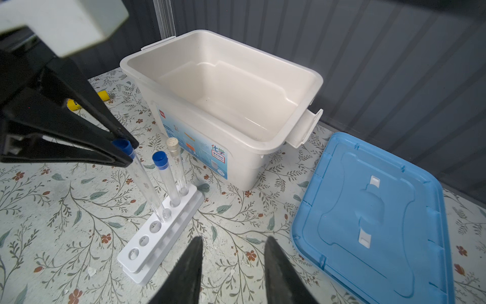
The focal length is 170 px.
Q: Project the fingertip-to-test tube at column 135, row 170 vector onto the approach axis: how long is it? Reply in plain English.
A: The approach depth from the fingertips to the test tube at column 135, row 170 is about 3.2 in.
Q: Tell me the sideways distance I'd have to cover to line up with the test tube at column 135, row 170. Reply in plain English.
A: The off-center distance of the test tube at column 135, row 170 from the gripper centerline is 3.7 in to the left.
